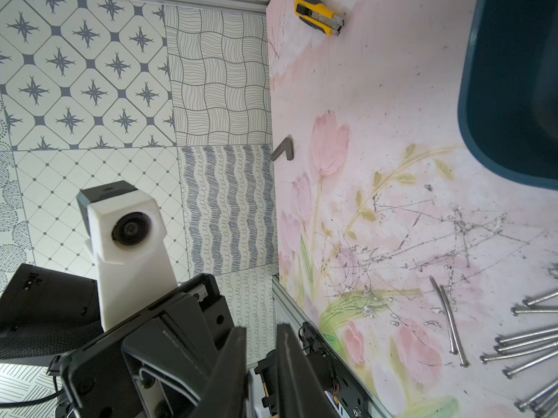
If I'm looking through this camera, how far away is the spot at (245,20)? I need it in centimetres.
61.2 cm from the camera.
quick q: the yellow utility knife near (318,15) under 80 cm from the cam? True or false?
True
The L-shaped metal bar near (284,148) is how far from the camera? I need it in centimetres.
I'd say 56.7 cm.
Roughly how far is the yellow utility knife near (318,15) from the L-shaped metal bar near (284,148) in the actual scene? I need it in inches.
Estimated: 9.8 in.
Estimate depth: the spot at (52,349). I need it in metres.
Its depth is about 0.158 m.
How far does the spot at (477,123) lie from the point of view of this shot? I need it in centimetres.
Around 17.5 cm.
